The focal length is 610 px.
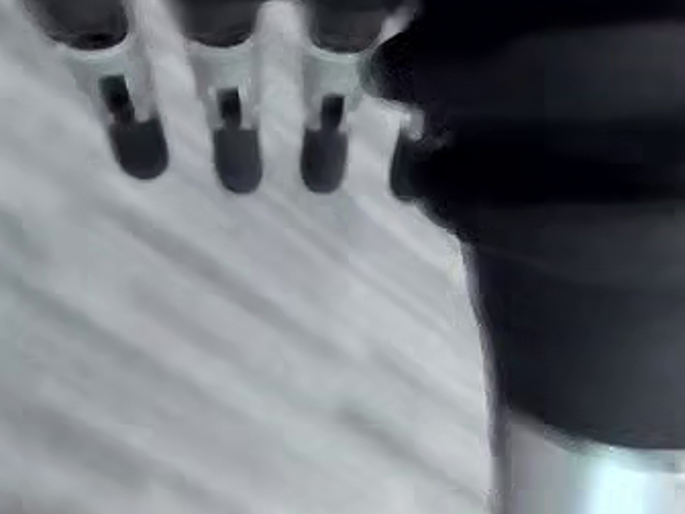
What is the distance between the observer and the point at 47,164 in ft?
1.689

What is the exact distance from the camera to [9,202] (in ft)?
1.644

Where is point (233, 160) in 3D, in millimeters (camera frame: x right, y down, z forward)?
(-37, -33, 209)

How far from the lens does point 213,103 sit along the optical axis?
0.170 metres

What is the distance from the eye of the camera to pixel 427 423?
2.229 feet

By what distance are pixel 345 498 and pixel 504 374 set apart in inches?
21.38

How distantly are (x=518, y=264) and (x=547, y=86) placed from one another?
32mm

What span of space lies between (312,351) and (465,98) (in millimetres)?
566

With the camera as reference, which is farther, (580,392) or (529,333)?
(580,392)

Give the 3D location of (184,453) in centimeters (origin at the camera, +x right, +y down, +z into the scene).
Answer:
(-14.9, 18.7, 56.4)

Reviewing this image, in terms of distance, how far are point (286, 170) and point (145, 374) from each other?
240 millimetres

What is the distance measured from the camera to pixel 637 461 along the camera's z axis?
0.139m

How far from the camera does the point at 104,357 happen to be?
0.534 metres

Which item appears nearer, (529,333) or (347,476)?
(529,333)

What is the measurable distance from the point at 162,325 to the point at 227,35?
1.543 feet

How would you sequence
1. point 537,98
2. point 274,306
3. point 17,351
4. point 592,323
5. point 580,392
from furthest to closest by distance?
point 274,306 > point 17,351 > point 580,392 > point 592,323 > point 537,98

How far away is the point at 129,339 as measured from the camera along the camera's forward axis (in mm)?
544

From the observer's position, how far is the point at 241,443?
58.8 centimetres

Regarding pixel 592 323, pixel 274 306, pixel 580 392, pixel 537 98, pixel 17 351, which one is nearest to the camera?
pixel 537 98

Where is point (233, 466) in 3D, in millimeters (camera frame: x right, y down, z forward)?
(-106, 204, 583)

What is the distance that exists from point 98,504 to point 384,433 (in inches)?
11.60

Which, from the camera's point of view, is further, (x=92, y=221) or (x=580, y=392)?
(x=92, y=221)

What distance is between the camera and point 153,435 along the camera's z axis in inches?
21.72
